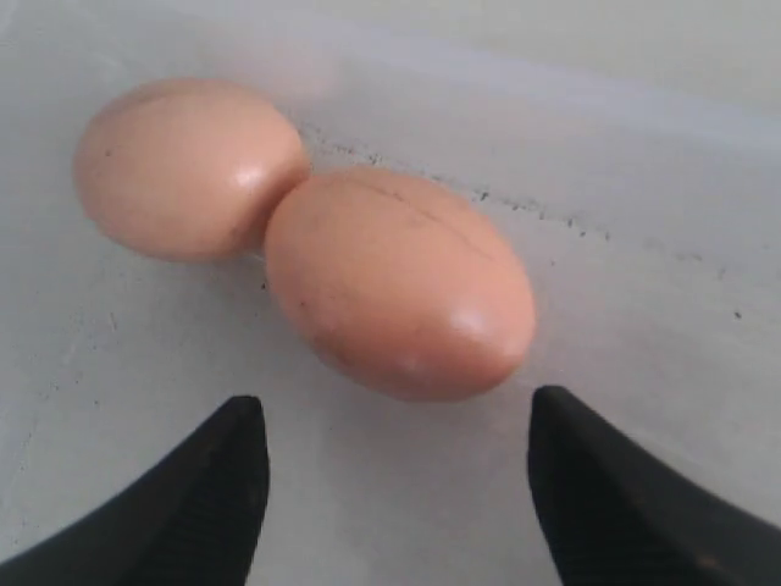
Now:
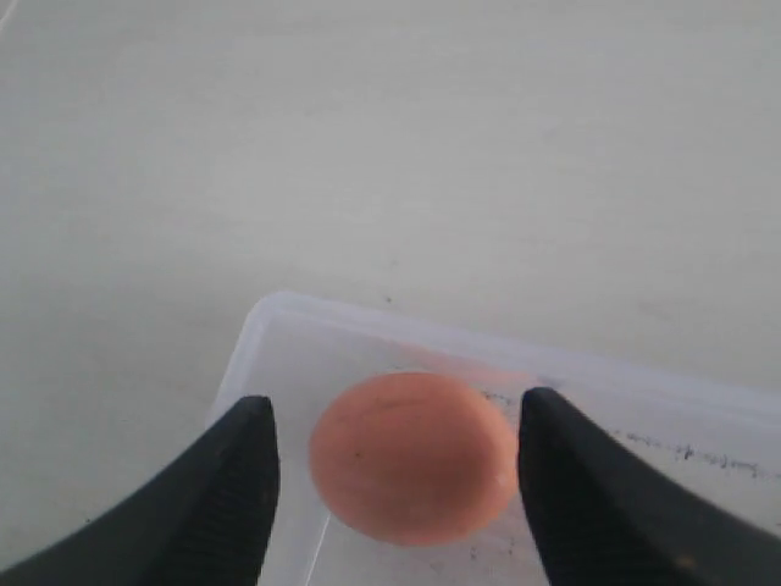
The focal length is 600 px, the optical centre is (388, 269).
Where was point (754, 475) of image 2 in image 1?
[542, 213]
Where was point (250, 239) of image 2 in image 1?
out of view
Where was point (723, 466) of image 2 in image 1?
[514, 204]
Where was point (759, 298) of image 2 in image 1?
[595, 35]
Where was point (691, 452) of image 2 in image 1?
[488, 189]
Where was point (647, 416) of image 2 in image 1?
[454, 152]
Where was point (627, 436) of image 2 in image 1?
[431, 171]
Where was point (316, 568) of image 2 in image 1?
[94, 291]
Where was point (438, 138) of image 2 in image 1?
out of view
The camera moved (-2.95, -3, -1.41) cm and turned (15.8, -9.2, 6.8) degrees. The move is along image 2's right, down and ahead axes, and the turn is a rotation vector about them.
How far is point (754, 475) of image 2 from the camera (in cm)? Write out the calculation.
Same point in image 1: (542, 213)
Lens distortion: small
Corrected for the turn = (542, 213) rotated by (-15.8, 9.2, -6.8) degrees = (654, 356)
Disparity in y = 356 - 475 = -119 px
Pixels from centre = 356 - 269 = 87 px
Depth = (focal length * move down - pixels from centre * move ahead) / disparity = (600 * (-3) - 87 * (-1.41)) / (-119) = (-1800 - (-122.67)) / (-119) = -1677.33 / (-119) = 14.1 cm
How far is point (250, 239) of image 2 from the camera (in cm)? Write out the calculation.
Same point in image 1: out of view, so can't triangulate
Depth: about 26.2 cm
